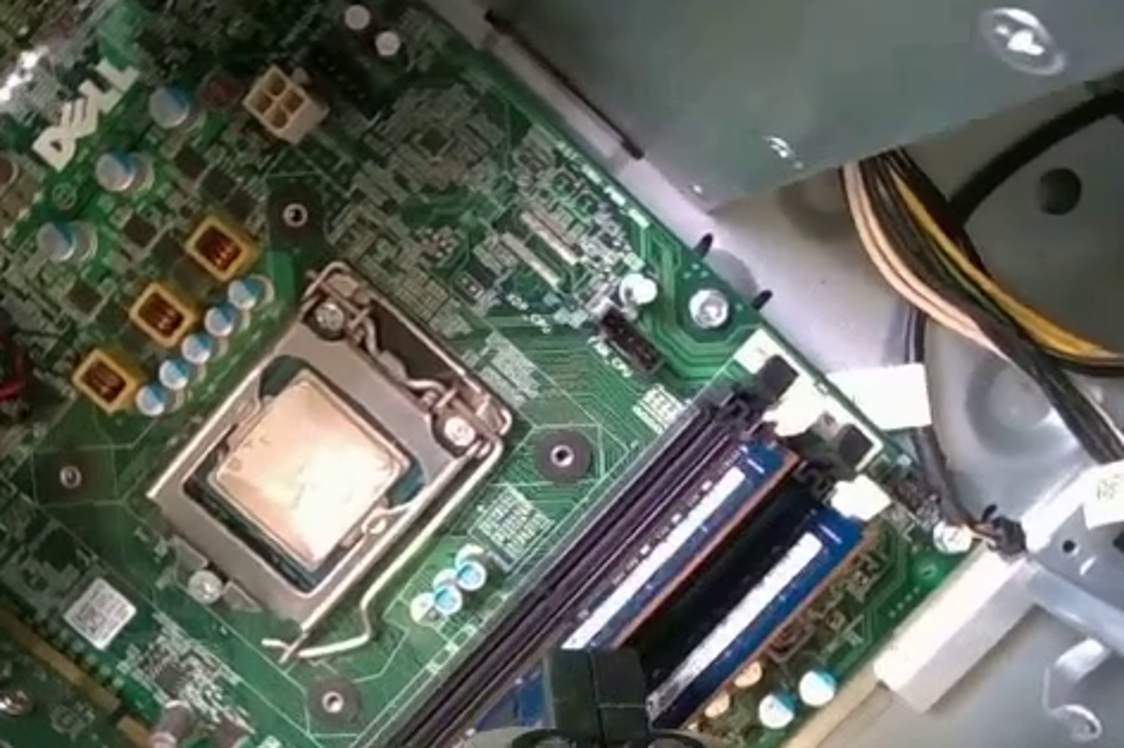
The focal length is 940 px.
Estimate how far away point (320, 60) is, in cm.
19.1
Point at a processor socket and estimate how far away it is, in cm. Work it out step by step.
Position in the image: (351, 444)
Edges: (224, 570), (434, 340)
Span in the image = √((434 - 224)² + (570 - 340)²) = 311 px
Real span ≈ 6.7 cm
Depth = focal length × real span / span in the image = 940 × 6.7 / 311 = 20.3 cm
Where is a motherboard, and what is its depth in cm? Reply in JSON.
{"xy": [244, 396], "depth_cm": 19.6}
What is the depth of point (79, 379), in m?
0.193
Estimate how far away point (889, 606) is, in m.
0.206
